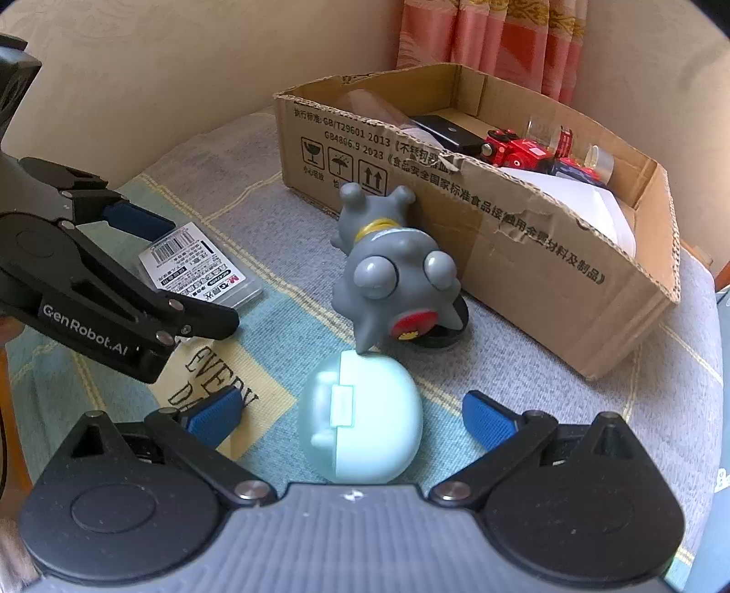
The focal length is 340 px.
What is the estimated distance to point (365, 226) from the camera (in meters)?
0.150

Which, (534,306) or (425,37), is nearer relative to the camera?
(534,306)

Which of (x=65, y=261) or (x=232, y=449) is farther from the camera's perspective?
(x=232, y=449)

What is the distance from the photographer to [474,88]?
299 millimetres

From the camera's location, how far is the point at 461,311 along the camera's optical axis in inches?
6.32

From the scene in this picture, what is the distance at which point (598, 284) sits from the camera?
0.116 m

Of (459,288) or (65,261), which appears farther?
(459,288)

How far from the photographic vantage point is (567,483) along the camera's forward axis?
5.0cm

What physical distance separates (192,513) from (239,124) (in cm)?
37.2

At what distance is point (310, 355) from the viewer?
0.540ft

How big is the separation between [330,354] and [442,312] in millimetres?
59

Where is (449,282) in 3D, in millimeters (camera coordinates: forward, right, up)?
(133, 39, 12)

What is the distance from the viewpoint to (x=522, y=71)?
0.467 meters

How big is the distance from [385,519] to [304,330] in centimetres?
13.1

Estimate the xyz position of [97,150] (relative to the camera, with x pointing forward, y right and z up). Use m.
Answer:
(0.234, -0.252, 0.160)

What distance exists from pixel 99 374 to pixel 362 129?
0.196 m

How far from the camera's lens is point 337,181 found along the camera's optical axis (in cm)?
19.7

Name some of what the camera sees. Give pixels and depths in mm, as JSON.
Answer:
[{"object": "black round disc", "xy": [437, 335], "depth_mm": 157}, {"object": "pale blue egg-shaped case", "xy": [360, 420], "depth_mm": 124}, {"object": "grey cat toy", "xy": [392, 269], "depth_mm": 128}]
